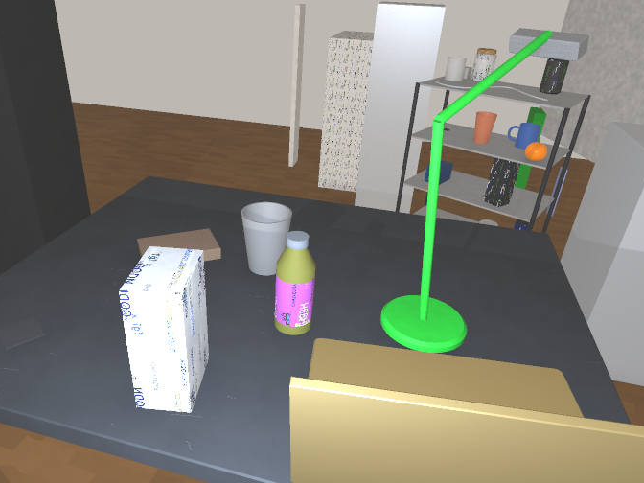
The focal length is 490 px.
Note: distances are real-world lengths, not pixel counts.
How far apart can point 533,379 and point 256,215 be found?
1.584ft

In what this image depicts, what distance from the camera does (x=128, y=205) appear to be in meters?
1.027

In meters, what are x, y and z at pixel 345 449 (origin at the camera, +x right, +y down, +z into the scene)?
(0.019, 0.174, 0.407)

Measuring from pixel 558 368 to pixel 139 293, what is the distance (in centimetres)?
55.3

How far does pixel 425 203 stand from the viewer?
245.5cm

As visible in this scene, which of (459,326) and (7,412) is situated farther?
(459,326)

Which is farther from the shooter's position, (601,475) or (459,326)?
(459,326)

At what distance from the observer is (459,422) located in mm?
345

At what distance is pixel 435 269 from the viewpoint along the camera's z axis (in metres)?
0.884

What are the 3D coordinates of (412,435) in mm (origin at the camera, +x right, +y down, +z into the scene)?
(67, 146, 370)

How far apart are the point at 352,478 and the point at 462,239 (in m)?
0.641

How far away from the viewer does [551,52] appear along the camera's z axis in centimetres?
64.9

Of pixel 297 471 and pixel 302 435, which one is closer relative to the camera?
pixel 302 435

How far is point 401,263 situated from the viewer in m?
0.896

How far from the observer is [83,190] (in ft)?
6.591

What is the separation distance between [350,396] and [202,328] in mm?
296

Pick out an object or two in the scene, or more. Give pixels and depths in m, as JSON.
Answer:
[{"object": "laptop", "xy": [466, 431], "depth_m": 0.355}, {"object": "bottle", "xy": [294, 286], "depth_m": 0.653}, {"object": "box", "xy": [166, 327], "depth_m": 0.496}, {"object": "cup", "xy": [265, 235], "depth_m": 0.777}]

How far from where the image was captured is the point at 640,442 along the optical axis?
33.3 cm
